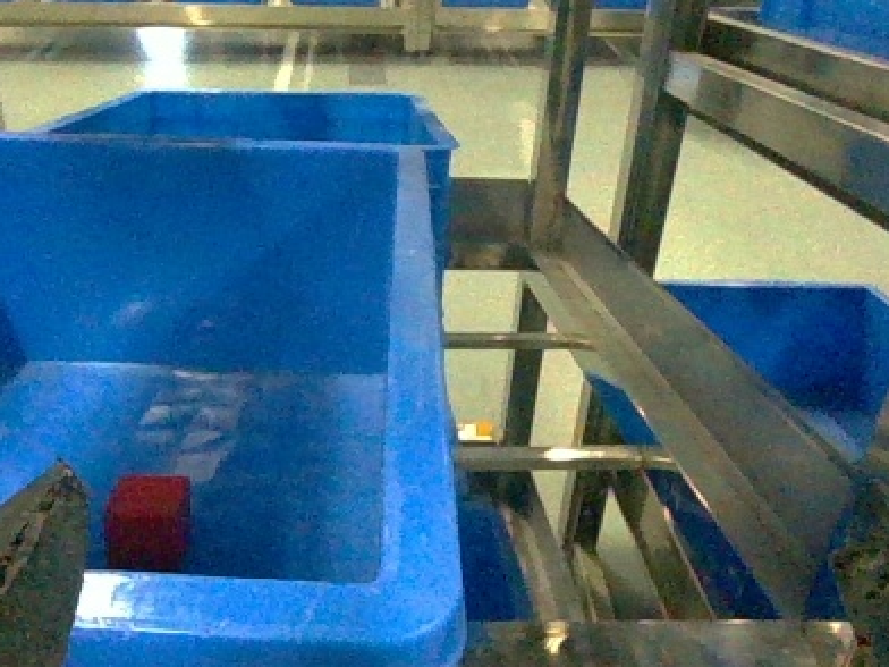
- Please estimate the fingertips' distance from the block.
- About 14 inches
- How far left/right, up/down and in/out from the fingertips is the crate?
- 1 inch left, 3 inches down, 2 inches forward
